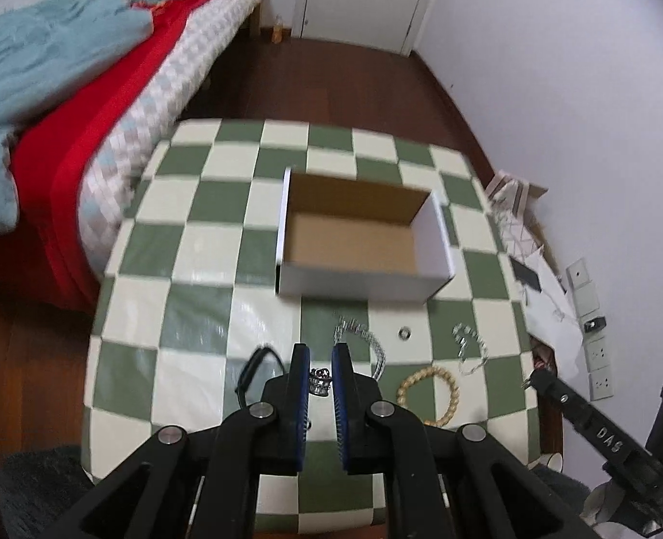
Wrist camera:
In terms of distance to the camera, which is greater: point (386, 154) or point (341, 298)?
Point (386, 154)

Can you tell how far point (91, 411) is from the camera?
About 20.7 cm

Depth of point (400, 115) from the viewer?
About 133.5 cm

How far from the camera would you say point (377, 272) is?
About 27.2 cm

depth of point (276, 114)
About 114.9 cm

